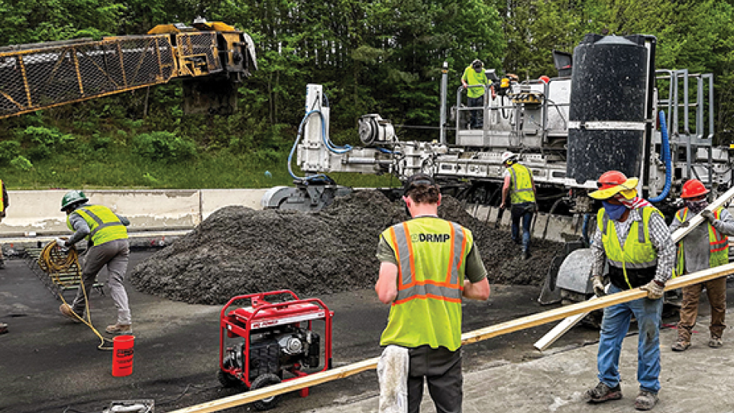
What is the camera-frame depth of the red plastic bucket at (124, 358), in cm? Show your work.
Edges: (123, 335), (122, 377)
Real span across the line of sight ≈ 38.4 cm
Span in pixels = √((123 - 122)² + (377 - 335)²) = 42 px
Focal length ≈ 700 px
Distance = focal length · real span / span in pixels = 700 · 38.4 / 42 = 640.0 cm
